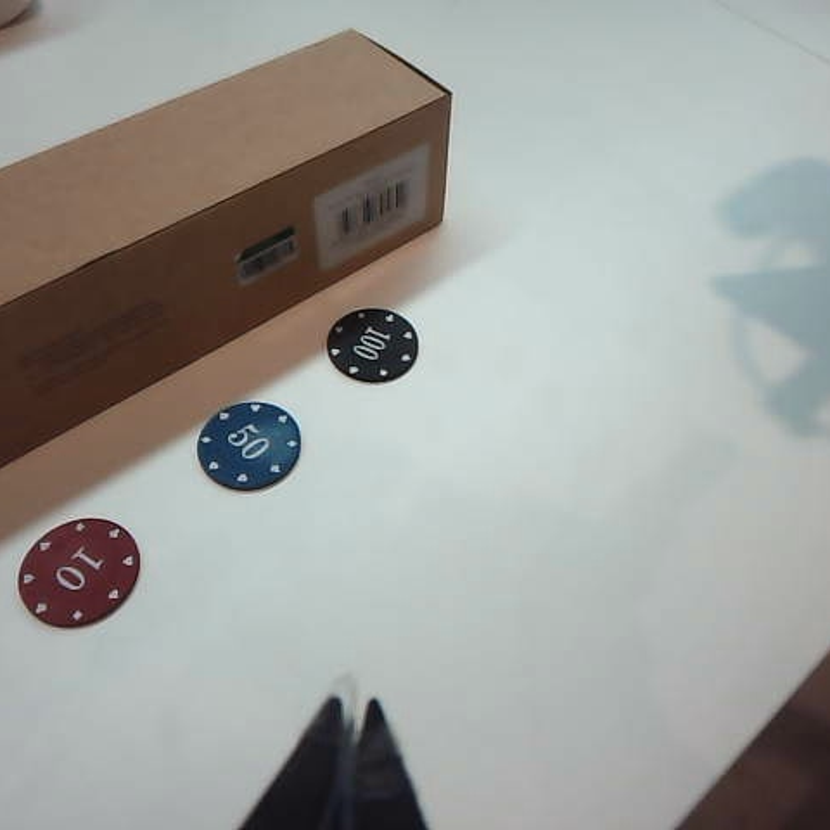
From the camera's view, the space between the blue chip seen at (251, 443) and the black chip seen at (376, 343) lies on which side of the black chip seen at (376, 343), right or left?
left

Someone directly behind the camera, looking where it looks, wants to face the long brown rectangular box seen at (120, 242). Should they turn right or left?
left

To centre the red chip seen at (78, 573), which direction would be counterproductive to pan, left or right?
right

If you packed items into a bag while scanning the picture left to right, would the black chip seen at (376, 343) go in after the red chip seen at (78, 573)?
yes

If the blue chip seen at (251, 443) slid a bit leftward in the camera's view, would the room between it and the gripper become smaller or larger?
larger

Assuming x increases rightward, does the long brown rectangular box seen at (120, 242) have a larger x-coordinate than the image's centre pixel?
no

